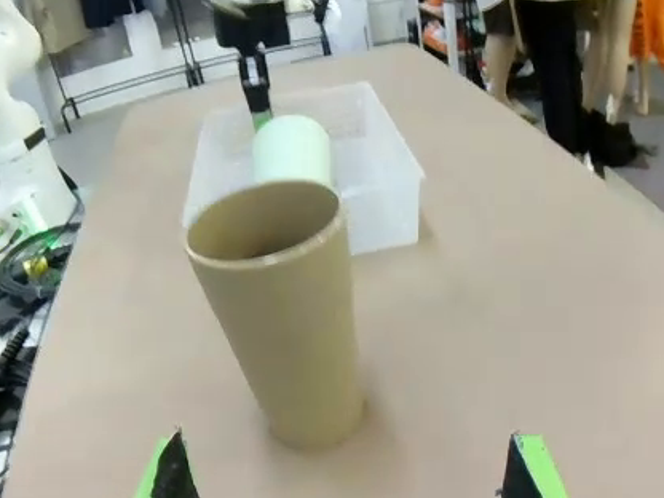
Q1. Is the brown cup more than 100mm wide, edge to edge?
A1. no

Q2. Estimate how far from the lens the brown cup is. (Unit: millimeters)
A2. about 286mm

